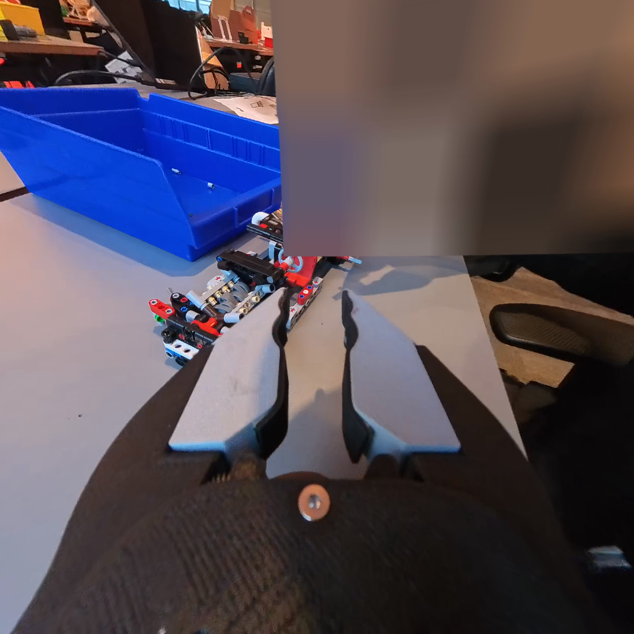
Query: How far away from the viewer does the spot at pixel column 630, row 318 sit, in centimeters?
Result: 154 centimeters
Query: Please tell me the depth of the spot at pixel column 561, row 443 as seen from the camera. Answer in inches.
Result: 9 inches
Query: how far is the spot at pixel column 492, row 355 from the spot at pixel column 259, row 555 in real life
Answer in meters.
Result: 0.27 meters
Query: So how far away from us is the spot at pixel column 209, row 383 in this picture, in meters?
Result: 0.08 meters
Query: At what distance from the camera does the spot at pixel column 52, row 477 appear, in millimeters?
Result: 142 millimeters
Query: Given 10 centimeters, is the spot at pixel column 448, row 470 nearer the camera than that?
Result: Yes
